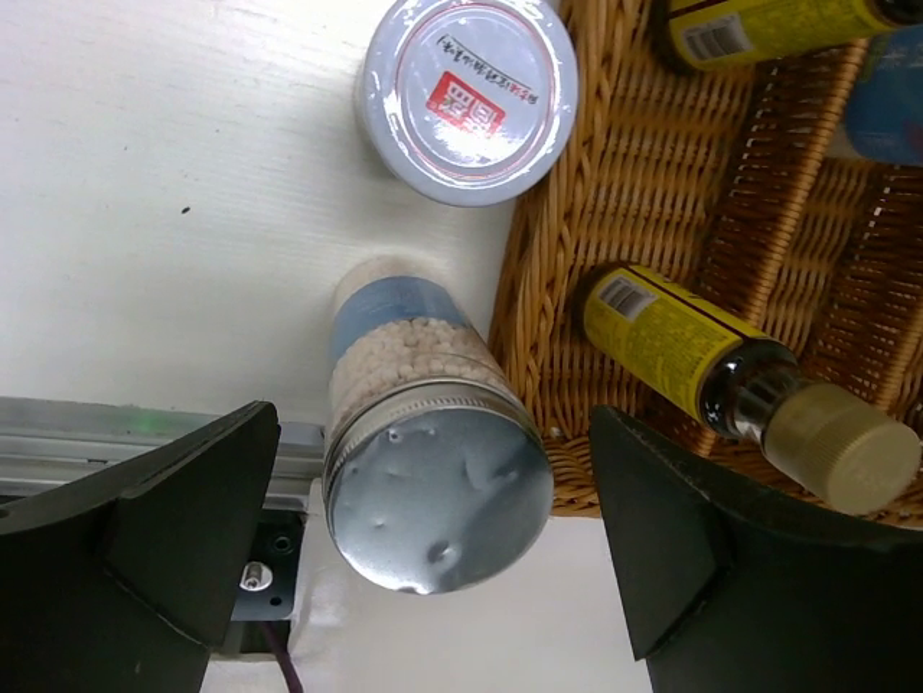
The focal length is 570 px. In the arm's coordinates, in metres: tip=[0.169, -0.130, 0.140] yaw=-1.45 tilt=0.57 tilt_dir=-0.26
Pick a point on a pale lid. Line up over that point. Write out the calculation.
Pale lid: at (828, 439)
Going straight down, the gripper lands at: (430, 415)
Error right in the picture ≈ 0.101 m
Error up in the picture ≈ -0.006 m
Picture right, in the arm's axes = (cos(yaw), sin(yaw)) = (cos(-1.45), sin(-1.45)) = (0.121, -0.993)
Picture up, in the arm's axes = (-sin(yaw), cos(yaw)) = (0.993, 0.121)
Move = error right × picture right + error up × picture up = 0.101 × (0.121, -0.993) + (-0.006) × (0.993, 0.121) = (0.006, -0.101) m
Goal = tip + move = (0.169, -0.130) + (0.006, -0.101) = (0.175, -0.231) m
Distance to move = √(0.006² + (-0.101)²) = 0.101 m
Lined up before moving (within 0.02 m)? 0.101 ≥ 0.02, so no
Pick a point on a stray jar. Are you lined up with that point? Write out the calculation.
Stray jar: at (469, 85)
Going straight down, the gripper lands at: (430, 415)
Error right in the picture ≈ 0.019 m
Error up in the picture ≈ 0.081 m
Picture right, in the arm's axes = (cos(yaw), sin(yaw)) = (cos(-1.45), sin(-1.45)) = (0.121, -0.993)
Picture up, in the arm's axes = (-sin(yaw), cos(yaw)) = (0.993, 0.121)
Move = error right × picture right + error up × picture up = 0.019 × (0.121, -0.993) + 0.081 × (0.993, 0.121) = (0.083, -0.009) m
Goal = tip + move = (0.169, -0.130) + (0.083, -0.009) = (0.252, -0.139) m
Distance to move = √(0.083² + (-0.009)²) = 0.083 m
Lined up (within 0.02 m)? 0.083 ≥ 0.02, so no
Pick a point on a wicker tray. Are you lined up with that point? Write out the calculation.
Wicker tray: at (700, 179)
Going straight down, the gripper lands at: (430, 415)
Error right in the picture ≈ 0.153 m
Error up in the picture ≈ 0.049 m
Picture right, in the arm's axes = (cos(yaw), sin(yaw)) = (cos(-1.45), sin(-1.45)) = (0.121, -0.993)
Picture up, in the arm's axes = (-sin(yaw), cos(yaw)) = (0.993, 0.121)
Move = error right × picture right + error up × picture up = 0.153 × (0.121, -0.993) + 0.049 × (0.993, 0.121) = (0.067, -0.146) m
Goal = tip + move = (0.169, -0.130) + (0.067, -0.146) = (0.236, -0.276) m
Distance to move = √(0.067² + (-0.146)²) = 0.161 m
Lined up (within 0.02 m)? 0.161 ≥ 0.02, so no
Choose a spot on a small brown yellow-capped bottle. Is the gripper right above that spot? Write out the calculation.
Small brown yellow-capped bottle: at (739, 381)
Going straight down, the gripper lands at: (430, 415)
Error right in the picture ≈ 0.102 m
Error up in the picture ≈ -0.005 m (measured parallel to the ground, though from here the point appears above the landing spot)
Picture right, in the arm's axes = (cos(yaw), sin(yaw)) = (cos(-1.45), sin(-1.45)) = (0.121, -0.993)
Picture up, in the arm's axes = (-sin(yaw), cos(yaw)) = (0.993, 0.121)
Move = error right × picture right + error up × picture up = 0.102 × (0.121, -0.993) + (-0.005) × (0.993, 0.121) = (0.007, -0.102) m
Goal = tip + move = (0.169, -0.130) + (0.007, -0.102) = (0.176, -0.232) m
Distance to move = √(0.007² + (-0.102)²) = 0.102 m
Lined up (within 0.02 m)? 0.102 ≥ 0.02, so no
